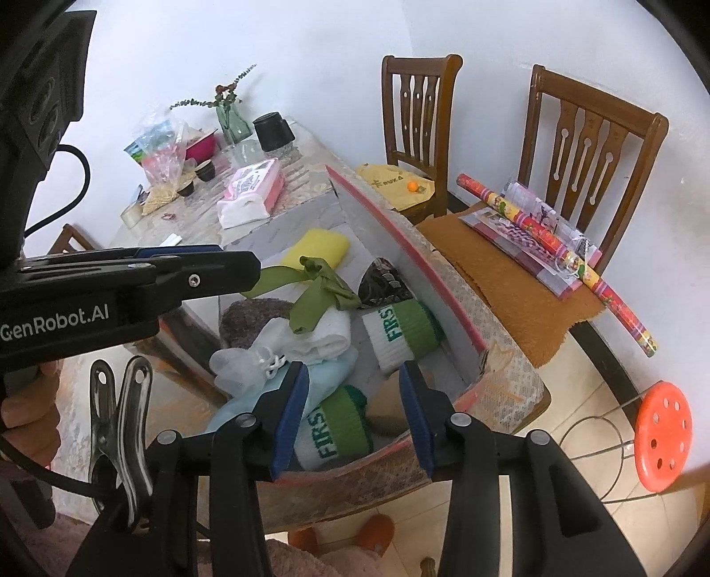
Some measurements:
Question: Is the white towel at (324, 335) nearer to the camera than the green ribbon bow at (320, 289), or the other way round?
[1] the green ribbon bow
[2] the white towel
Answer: 2

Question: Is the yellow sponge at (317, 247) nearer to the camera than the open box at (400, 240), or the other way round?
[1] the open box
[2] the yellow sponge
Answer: 1

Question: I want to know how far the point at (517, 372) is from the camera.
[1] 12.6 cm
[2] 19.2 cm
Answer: 2

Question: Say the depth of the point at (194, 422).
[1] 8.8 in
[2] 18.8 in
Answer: 1

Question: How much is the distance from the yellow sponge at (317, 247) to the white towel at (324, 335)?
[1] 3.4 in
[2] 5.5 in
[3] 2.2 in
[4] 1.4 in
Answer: 2

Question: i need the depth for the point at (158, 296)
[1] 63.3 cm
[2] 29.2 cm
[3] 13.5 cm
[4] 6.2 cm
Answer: 4

